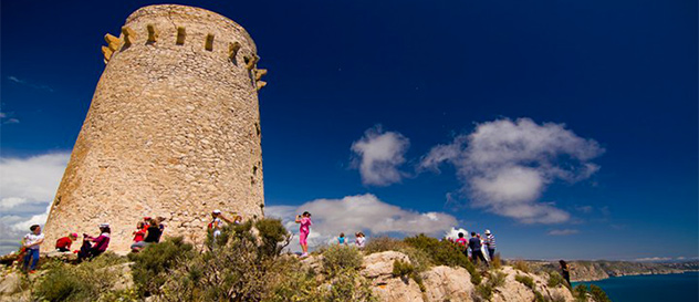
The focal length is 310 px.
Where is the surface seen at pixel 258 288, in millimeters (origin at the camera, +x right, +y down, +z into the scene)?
(-1652, 2483, 5535)

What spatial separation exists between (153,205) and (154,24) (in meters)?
6.66

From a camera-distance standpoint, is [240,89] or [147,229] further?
[240,89]

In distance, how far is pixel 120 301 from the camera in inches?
184

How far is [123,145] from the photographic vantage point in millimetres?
9141

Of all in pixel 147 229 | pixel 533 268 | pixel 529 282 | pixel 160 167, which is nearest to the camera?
pixel 147 229

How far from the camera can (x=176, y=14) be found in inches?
442

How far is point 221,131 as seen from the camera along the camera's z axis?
34.2ft

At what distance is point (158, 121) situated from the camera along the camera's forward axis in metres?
9.53

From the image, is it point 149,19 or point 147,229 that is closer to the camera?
point 147,229

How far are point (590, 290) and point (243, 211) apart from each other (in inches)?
631

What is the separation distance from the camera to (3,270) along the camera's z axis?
621 centimetres

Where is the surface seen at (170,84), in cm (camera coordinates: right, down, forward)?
(-590, -219, 1010)

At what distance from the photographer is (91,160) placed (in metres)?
8.99

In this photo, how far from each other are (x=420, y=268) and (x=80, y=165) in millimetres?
10434

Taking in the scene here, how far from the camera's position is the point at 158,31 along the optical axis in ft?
35.7

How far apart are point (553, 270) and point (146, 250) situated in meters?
16.5

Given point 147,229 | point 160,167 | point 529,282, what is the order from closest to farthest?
point 147,229, point 160,167, point 529,282

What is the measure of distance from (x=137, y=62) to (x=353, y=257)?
9.59 m

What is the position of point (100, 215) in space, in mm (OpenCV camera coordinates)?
(-6755, 1738, 8281)

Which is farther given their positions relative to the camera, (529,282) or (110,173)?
(529,282)

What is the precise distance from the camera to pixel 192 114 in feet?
32.8

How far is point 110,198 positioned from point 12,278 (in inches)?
117
